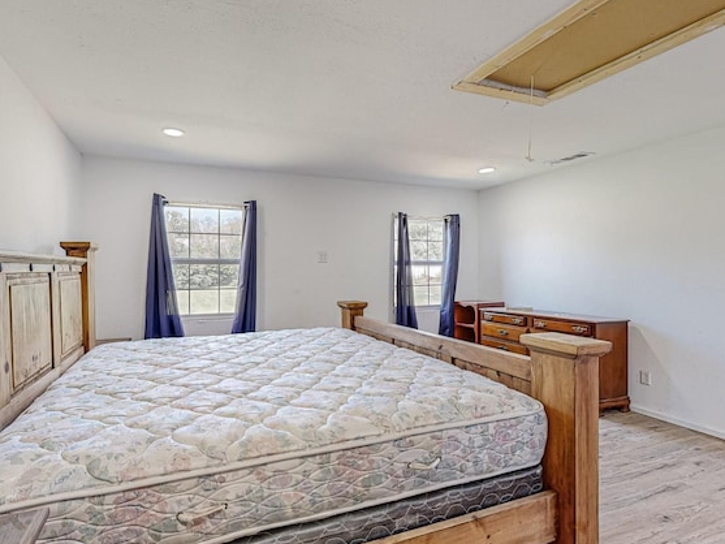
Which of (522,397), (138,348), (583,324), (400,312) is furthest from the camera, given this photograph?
(400,312)

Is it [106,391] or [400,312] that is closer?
[106,391]

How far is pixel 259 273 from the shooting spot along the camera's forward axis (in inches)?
173

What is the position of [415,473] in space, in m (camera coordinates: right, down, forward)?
(0.16, 0.60, 1.28)

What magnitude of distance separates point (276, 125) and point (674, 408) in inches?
146

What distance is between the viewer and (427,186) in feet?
17.1

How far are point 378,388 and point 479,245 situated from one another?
425cm

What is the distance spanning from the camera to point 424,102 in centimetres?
258

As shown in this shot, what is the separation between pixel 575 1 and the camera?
157 cm

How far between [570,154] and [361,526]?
3.58 m

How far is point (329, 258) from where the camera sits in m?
4.72

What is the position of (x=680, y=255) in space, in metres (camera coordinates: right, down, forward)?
(2.46, -0.13, 3.29)

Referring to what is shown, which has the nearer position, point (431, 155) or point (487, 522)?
point (487, 522)

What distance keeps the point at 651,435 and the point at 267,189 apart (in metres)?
3.92

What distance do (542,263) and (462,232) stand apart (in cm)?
116

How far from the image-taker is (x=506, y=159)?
3938 mm

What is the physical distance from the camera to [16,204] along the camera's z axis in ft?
7.36

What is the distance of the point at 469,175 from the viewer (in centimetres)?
461

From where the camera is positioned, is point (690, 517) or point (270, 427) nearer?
point (270, 427)

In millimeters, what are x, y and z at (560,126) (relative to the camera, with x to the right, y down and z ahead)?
(1397, -1025, 3004)

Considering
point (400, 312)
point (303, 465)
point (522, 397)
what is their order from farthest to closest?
point (400, 312) > point (522, 397) > point (303, 465)

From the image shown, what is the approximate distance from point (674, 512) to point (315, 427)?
1971 millimetres

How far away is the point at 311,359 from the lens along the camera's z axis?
2.22 metres
